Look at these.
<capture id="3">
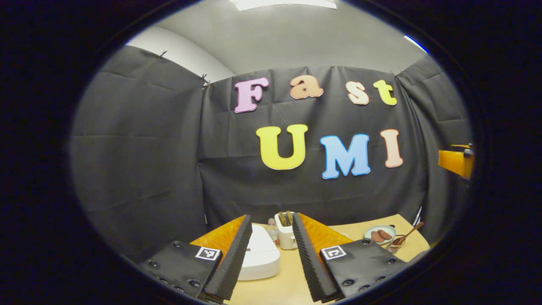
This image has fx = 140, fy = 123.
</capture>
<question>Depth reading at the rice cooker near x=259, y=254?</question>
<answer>The image puts the rice cooker near x=259, y=254 at a depth of 13.8 in.</answer>
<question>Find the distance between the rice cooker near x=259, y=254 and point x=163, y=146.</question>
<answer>Measured in 3D, the distance from the rice cooker near x=259, y=254 to point x=163, y=146 is 35.9 in.</answer>
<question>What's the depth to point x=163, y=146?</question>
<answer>From the look of it, point x=163, y=146 is 27.7 in from the camera.</answer>
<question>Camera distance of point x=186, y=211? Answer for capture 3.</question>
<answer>Along the camera's viewing axis, point x=186, y=211 is 31.6 in out.</answer>
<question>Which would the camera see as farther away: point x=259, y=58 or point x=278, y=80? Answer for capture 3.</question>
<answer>Out of point x=259, y=58 and point x=278, y=80, the one further from the camera is point x=259, y=58.</answer>
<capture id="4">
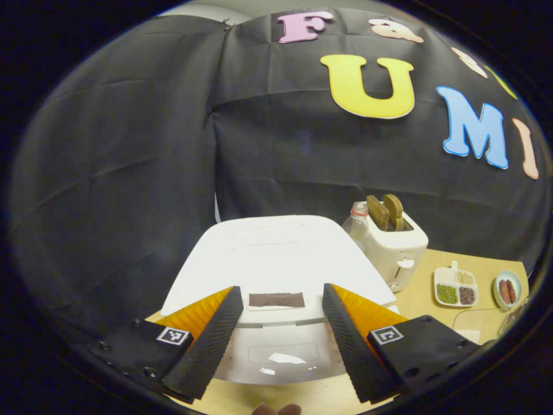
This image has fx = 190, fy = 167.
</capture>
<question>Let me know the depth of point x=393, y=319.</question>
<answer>Measured from the camera, point x=393, y=319 is 2.6 in away.</answer>
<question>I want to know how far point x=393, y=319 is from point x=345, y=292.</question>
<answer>The distance from point x=393, y=319 to point x=345, y=292 is 2.1 in.</answer>
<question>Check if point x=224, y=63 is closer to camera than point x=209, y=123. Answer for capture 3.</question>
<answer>no</answer>
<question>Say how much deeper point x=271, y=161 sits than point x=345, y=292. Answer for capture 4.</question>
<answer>The additional distance from the camera to point x=271, y=161, beyond point x=345, y=292, is 19.9 in.</answer>
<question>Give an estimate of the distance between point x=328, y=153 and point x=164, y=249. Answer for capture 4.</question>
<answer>Measured in 3D, the distance from point x=328, y=153 to point x=164, y=249 is 26.9 in.</answer>
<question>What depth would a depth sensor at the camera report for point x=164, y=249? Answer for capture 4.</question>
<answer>From the look of it, point x=164, y=249 is 22.6 in from the camera.</answer>
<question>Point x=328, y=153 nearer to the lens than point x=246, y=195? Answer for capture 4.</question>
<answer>yes</answer>
